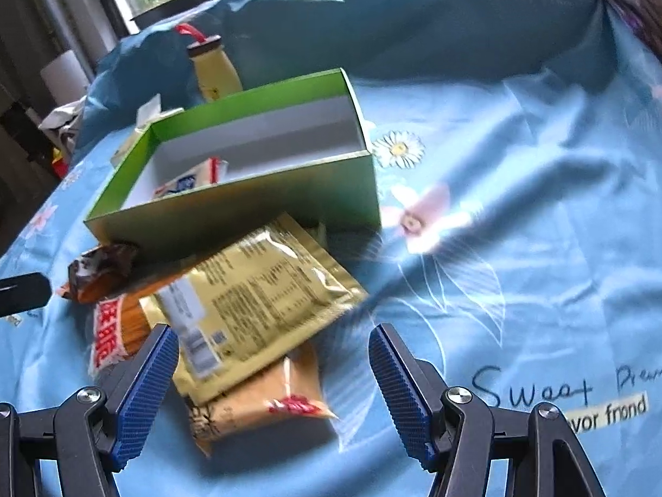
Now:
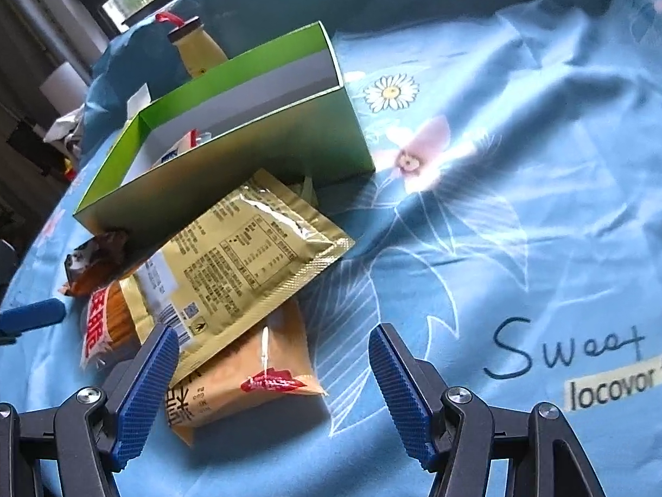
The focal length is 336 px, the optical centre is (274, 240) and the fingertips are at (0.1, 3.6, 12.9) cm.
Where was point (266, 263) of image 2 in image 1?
[290, 303]
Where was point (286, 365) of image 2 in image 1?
[303, 392]
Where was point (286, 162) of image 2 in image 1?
[303, 207]
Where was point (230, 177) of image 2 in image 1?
[246, 210]
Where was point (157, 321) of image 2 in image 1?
[182, 342]
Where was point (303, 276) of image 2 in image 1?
[323, 318]
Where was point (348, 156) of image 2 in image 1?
[360, 211]
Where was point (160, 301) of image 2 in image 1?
[187, 326]
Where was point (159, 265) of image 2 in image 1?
[186, 291]
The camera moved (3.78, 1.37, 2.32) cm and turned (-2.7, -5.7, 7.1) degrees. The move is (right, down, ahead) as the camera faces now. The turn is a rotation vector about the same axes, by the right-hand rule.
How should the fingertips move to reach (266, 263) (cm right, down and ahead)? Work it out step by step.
Match in image 1: (290, 303)
Lens distortion: small
Without the rotation = (290, 303) rotated by (2.7, 5.7, -7.1) degrees = (330, 283)
Shift in x = 330 − 266 = 64 px
Pixels from centre = 330 − 274 = 56 px
Depth = (focal length × move right − pixels from centre × move ahead) ÷ shift = (336 × 3.78 − 56 × 2.32) ÷ 64 = (1270.08 − 129.92) ÷ 64 = 1140.16 ÷ 64 = 17.8 cm
Right of the camera = (x − centre x) × depth ÷ focal length = (266 − 274) × 17.8 ÷ 336 = -0.4 cm
Down from the camera = (y − centre y) × depth ÷ focal length = (263 − 240) × 17.8 ÷ 336 = 1.2 cm
Offset = (right, down, depth) − fingertips = (-0.4, 1.2, 17.8) − (0.1, 3.6, 12.9) = (-0.5, -2.4, 4.9) cm
Between the fingers? no
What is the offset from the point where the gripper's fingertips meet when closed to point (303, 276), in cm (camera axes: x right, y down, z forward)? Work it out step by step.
Match in image 1: (323, 318)
Lens distortion: small
Without the rotation = (323, 318) rotated by (2.7, 5.7, -7.1) degrees = (366, 294)
Shift in x = 366 − 303 = 63 px
Pixels from centre = 366 − 274 = 92 px
Depth = (focal length × move right − pixels from centre × move ahead) ÷ shift = (336 × 3.78 − 92 × 2.32) ÷ 63 = (1270.08 − 213.44) ÷ 63 = 1056.64 ÷ 63 = 16.8 cm
Right of the camera = (x − centre x) × depth ÷ focal length = (303 − 274) × 16.8 ÷ 336 = 1.5 cm
Down from the camera = (y − centre y) × depth ÷ focal length = (276 − 240) × 16.8 ÷ 336 = 1.8 cm
Offset = (right, down, depth) − fingertips = (1.5, 1.8, 16.8) − (0.1, 3.6, 12.9) = (1.4, -1.8, 3.9) cm
Between the fingers? no
